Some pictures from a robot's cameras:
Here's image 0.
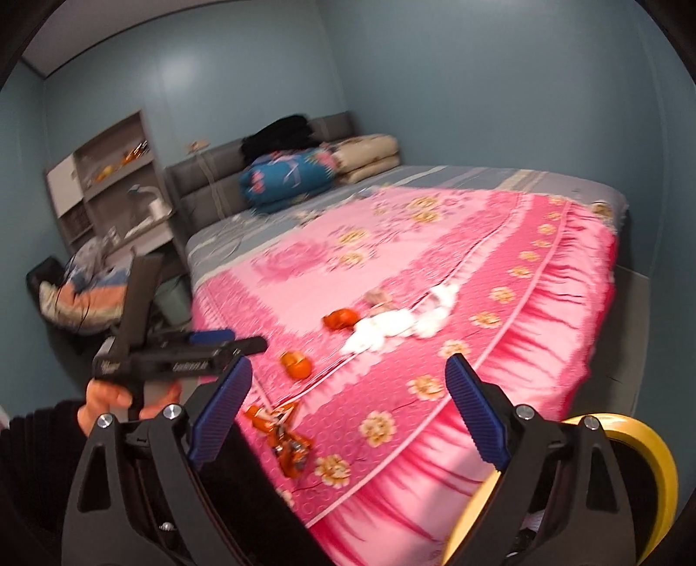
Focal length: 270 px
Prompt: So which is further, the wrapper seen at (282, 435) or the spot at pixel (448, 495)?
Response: The wrapper seen at (282, 435).

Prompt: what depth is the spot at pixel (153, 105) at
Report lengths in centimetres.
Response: 137.5 centimetres.

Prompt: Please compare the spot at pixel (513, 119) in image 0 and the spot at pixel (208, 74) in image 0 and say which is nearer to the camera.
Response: The spot at pixel (513, 119) in image 0.

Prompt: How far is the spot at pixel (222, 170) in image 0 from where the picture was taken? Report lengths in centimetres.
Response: 185.0 centimetres.

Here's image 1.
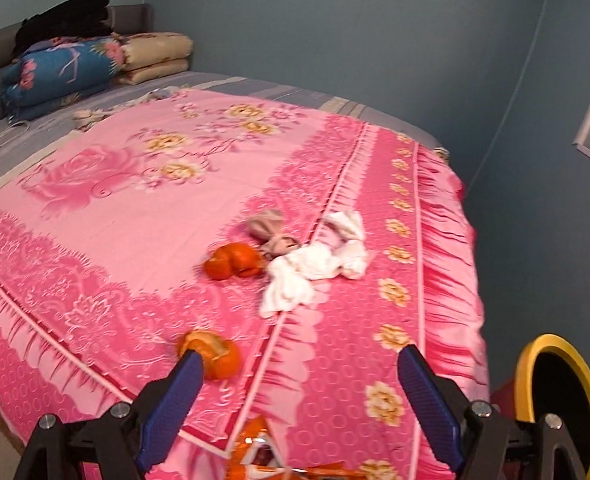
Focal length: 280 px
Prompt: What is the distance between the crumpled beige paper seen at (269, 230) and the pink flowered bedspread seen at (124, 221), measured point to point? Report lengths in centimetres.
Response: 24.1 centimetres.

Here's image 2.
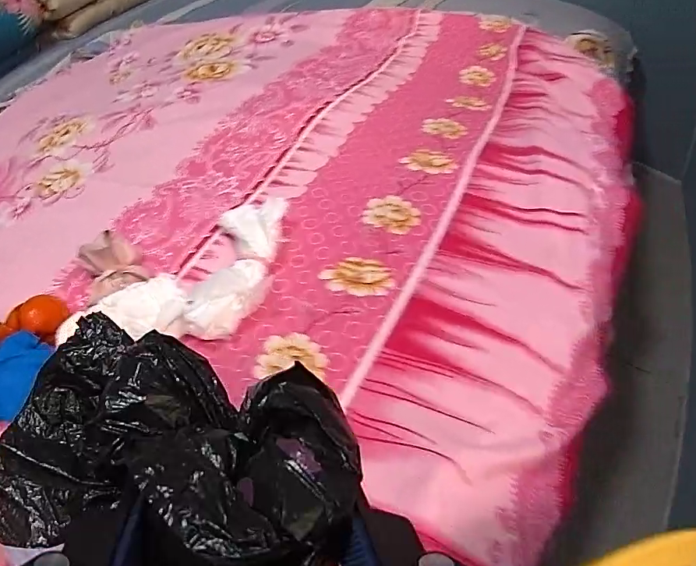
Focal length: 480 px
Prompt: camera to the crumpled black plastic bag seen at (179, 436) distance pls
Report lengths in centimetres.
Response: 9.8 centimetres.

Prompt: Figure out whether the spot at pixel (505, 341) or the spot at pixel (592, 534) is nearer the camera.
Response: The spot at pixel (592, 534).

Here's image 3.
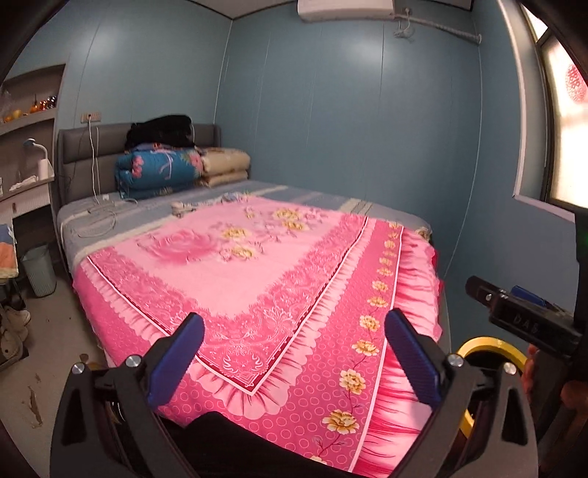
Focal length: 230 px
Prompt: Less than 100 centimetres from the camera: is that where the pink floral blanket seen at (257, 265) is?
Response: Yes.

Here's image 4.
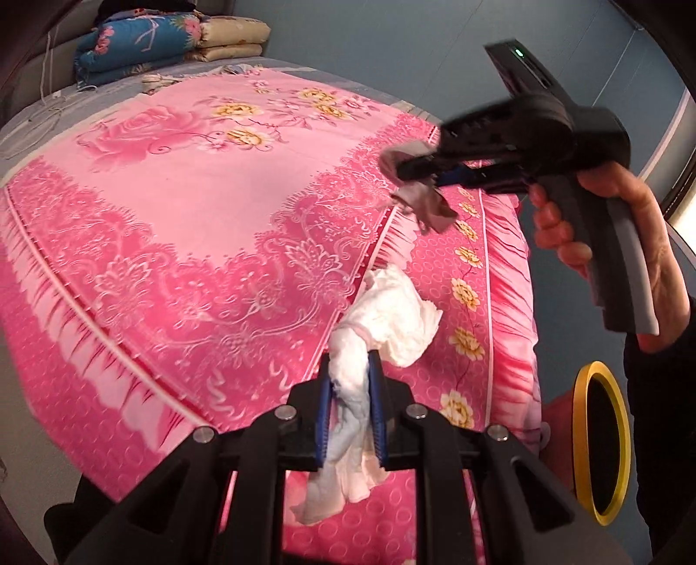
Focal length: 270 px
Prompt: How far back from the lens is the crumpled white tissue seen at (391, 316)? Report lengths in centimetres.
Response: 12.6 centimetres.

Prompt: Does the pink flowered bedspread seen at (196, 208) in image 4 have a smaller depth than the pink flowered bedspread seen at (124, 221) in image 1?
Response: Yes.

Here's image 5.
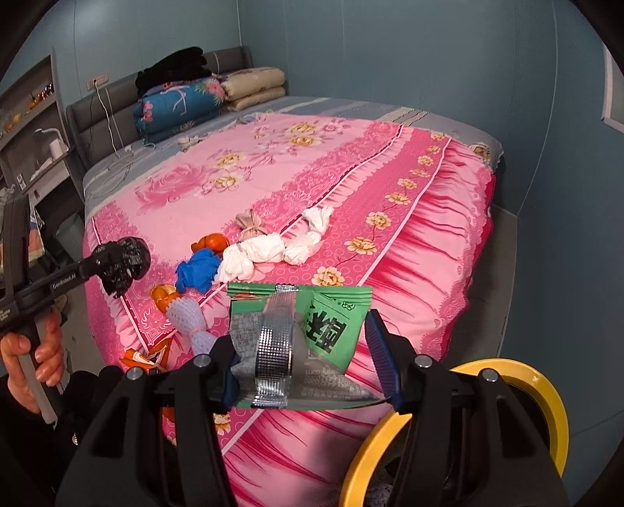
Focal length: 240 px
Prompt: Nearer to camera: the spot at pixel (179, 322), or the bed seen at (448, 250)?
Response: The spot at pixel (179, 322).

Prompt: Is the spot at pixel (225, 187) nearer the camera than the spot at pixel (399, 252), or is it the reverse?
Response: The spot at pixel (399, 252).

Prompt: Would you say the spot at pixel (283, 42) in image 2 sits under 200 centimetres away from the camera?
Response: Yes.

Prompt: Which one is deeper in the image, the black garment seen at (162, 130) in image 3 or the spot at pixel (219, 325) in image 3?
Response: The black garment seen at (162, 130) in image 3.

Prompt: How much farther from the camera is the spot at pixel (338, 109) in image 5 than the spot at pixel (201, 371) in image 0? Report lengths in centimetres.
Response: 109.7 centimetres.

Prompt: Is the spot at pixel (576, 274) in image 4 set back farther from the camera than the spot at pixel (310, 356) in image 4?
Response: Yes.

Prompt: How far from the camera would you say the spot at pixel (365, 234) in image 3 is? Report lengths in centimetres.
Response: 98.7 centimetres.

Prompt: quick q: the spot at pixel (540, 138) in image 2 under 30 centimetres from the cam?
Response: No.

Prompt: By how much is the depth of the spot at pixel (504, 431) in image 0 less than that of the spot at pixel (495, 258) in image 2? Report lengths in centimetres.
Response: 31.6 centimetres.

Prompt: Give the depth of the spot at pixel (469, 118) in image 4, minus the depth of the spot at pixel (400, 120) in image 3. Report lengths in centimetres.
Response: -131.9 centimetres.

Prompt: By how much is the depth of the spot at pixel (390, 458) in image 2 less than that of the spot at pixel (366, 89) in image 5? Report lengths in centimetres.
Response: 117.5 centimetres.

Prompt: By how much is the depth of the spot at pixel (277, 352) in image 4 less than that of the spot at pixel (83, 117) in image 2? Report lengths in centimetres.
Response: 48.8 centimetres.

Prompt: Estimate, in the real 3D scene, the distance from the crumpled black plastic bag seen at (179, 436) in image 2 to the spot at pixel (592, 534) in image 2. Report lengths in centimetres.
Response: 28.5 centimetres.

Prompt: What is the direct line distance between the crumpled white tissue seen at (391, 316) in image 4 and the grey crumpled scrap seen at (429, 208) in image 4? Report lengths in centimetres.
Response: 11.3 centimetres.

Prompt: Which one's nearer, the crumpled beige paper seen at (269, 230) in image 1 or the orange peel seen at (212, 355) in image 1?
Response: The orange peel.

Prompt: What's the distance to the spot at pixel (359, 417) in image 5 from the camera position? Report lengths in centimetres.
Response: 22.4 centimetres.

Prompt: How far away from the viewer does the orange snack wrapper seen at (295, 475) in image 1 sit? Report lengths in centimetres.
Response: 15.9 centimetres.

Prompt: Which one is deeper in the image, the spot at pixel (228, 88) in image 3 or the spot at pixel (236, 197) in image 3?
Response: The spot at pixel (228, 88) in image 3.

